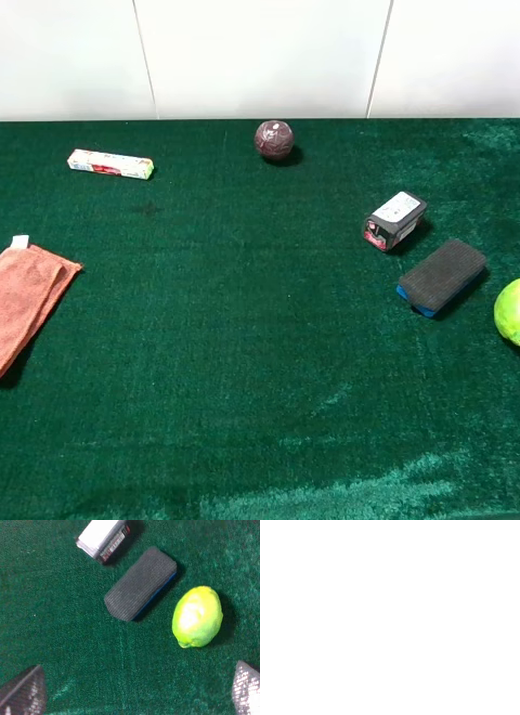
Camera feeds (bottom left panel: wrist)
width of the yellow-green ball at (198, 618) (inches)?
about 2.5 in
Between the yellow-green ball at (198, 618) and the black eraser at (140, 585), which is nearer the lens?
the yellow-green ball
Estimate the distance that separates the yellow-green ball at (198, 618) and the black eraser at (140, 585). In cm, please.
about 9.7 cm
